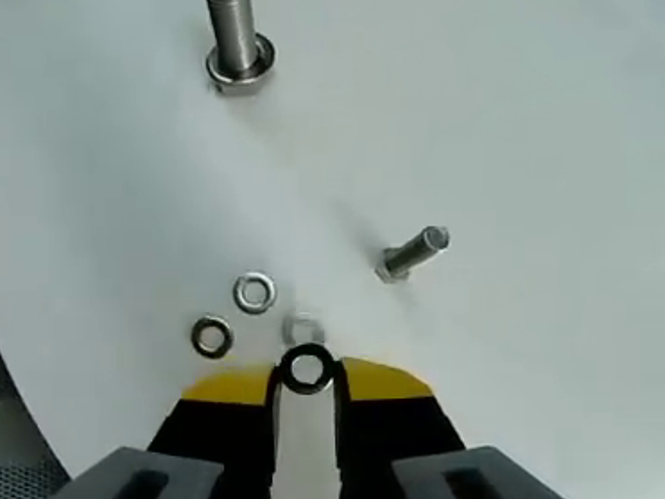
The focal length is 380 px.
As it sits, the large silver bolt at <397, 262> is 0.060 metres tall.
